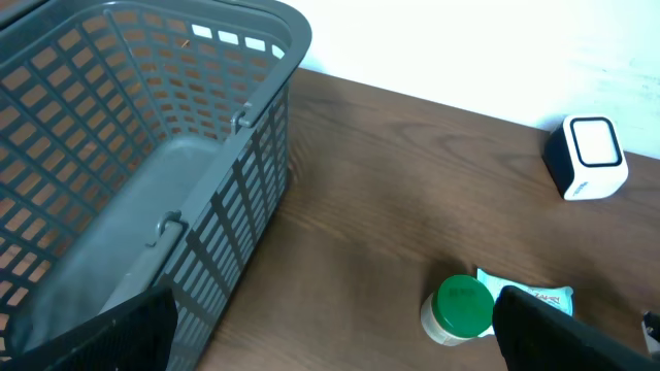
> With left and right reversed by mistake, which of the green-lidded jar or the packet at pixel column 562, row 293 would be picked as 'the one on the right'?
The green-lidded jar.
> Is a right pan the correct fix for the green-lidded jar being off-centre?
Yes.
